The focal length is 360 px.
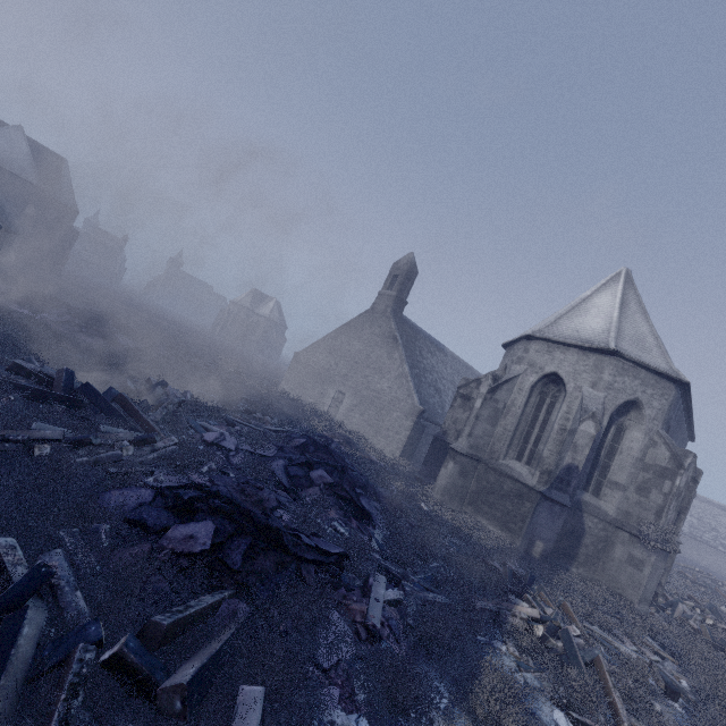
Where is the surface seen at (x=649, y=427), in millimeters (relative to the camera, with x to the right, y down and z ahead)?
(9728, 2177, 12328)

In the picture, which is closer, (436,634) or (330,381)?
(436,634)

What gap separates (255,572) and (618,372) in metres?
12.8

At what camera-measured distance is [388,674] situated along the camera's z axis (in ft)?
13.0

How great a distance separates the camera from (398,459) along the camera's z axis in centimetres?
1791

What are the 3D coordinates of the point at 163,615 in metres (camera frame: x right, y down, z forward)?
(-1.68, 2.13, 3.07)

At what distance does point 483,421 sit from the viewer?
45.1 ft

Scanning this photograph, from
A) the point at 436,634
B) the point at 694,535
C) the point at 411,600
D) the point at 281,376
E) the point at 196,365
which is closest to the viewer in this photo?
the point at 436,634

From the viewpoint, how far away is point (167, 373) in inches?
569

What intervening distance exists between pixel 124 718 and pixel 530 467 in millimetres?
13197

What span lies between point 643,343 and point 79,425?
1663cm

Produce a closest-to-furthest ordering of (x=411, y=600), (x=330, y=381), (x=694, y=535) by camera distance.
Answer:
(x=411, y=600) → (x=330, y=381) → (x=694, y=535)

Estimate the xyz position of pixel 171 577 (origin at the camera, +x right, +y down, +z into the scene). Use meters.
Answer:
(-2.03, 2.28, 3.86)

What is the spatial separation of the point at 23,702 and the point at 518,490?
13.1 metres

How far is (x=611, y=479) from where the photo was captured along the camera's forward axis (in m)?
12.5

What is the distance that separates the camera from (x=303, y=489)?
329 inches

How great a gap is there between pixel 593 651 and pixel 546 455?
703 cm

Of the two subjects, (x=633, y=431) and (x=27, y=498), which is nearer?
(x=27, y=498)

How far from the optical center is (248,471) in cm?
823

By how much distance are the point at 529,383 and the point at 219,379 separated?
47.4 ft

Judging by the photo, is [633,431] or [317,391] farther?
[317,391]

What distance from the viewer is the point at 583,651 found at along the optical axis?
630cm

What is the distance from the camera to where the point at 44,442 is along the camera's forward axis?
5.32 meters
